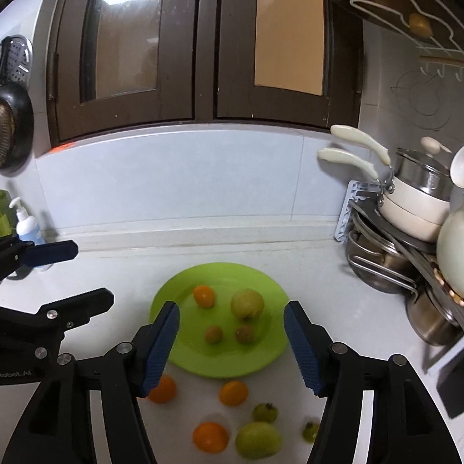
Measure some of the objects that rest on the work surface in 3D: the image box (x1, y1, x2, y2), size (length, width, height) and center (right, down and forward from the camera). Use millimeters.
1. small green fruit: [204, 325, 223, 344], [25, 19, 26], [-25, 149, 284] mm
2. small green fruit: [231, 289, 264, 321], [46, 34, 49], [22, 118, 314] mm

